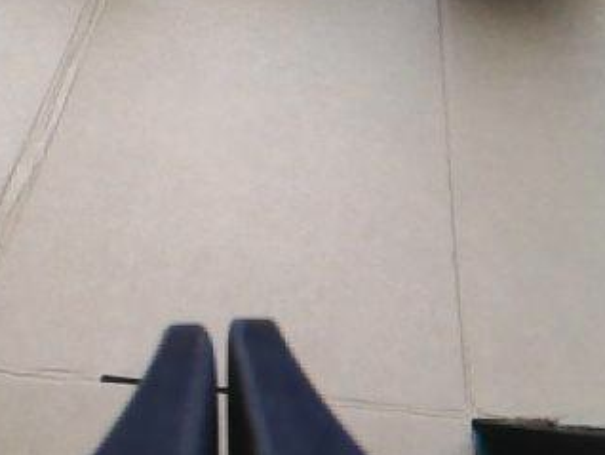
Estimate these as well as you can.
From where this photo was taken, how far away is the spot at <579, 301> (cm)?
About 32.5 centimeters.
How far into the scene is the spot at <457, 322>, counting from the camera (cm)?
About 31.9 centimeters.
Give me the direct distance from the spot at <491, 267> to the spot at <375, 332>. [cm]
About 4.9 centimeters.
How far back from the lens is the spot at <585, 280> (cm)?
About 33.1 centimeters.
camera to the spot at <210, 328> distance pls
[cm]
About 31.6 centimeters.
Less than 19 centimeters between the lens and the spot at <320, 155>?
No.
